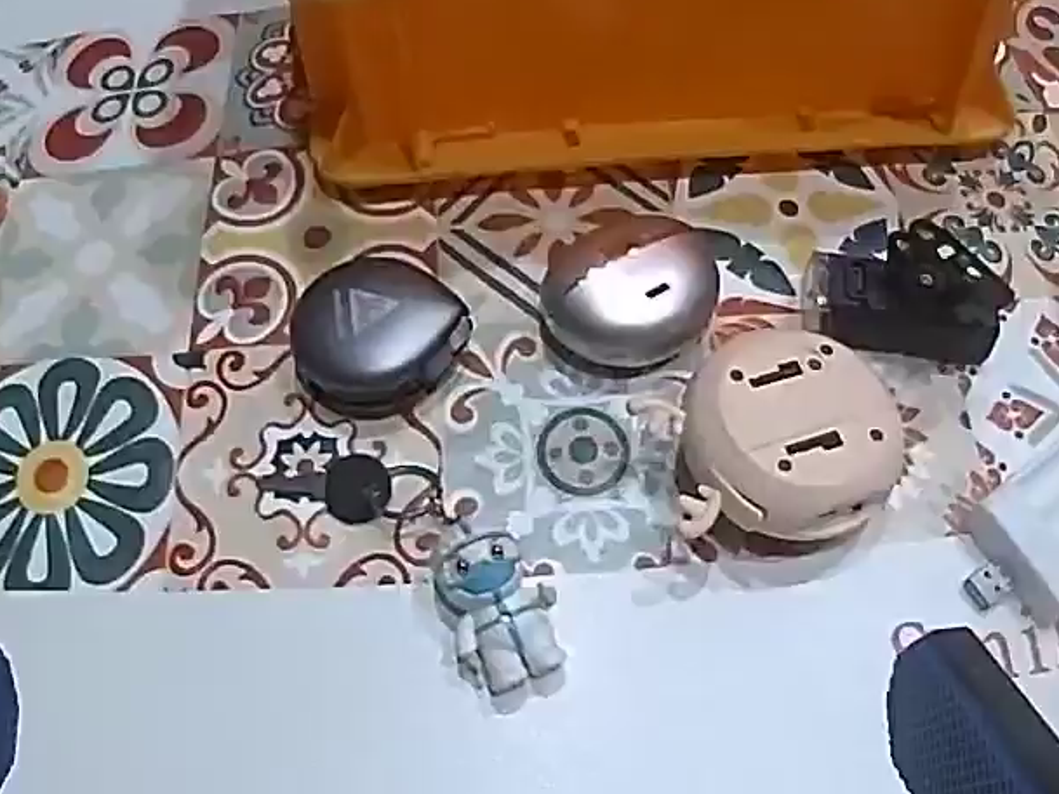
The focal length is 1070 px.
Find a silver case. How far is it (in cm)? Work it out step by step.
Position in the image: (632, 287)
Endpoints: (545, 272), (712, 318)
Size in the image = √((712 - 545)² + (318 - 272)²) = 173 px
True size ≈ 5.9 cm
Depth = focal length × true size / size in the image = 1070 × 5.9 / 173 = 36.5 cm
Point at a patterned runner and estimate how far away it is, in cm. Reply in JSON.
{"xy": [49, 339], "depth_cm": 39.2}
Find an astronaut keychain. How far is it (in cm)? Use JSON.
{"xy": [501, 600], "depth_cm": 30.2}
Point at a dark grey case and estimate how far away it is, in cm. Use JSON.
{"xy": [379, 330], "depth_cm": 34.9}
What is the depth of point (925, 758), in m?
0.102
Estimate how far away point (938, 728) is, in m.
0.099
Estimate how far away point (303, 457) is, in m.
0.355
